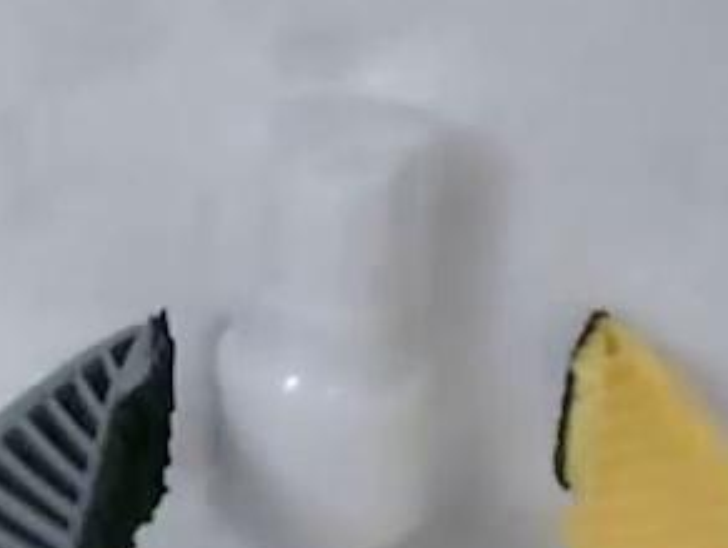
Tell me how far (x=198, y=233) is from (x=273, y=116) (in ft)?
0.06

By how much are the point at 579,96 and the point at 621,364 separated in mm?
33

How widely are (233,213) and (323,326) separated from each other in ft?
0.06

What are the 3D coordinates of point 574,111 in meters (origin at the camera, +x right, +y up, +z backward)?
(0.025, 0.020, -0.138)

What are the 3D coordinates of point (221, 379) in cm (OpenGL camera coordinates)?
(-1.9, -1.4, -14.7)

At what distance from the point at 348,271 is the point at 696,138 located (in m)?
0.04

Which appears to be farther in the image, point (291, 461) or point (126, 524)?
point (291, 461)

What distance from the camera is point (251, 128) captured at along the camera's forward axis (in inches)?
5.42

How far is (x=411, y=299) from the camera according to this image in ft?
0.47

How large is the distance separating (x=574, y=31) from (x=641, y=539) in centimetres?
6.1

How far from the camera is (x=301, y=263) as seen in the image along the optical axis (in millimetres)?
139

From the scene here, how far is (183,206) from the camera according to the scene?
142mm

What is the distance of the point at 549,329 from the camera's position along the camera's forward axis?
0.15 m

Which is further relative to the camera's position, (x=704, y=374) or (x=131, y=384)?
(x=704, y=374)

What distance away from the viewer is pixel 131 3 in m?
0.13

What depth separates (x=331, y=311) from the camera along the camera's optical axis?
0.14 m

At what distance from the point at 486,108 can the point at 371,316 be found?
2.9cm

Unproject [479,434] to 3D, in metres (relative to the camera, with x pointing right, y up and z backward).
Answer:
(0.015, -0.022, -0.158)

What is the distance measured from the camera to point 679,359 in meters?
0.15

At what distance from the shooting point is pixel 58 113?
13.6cm
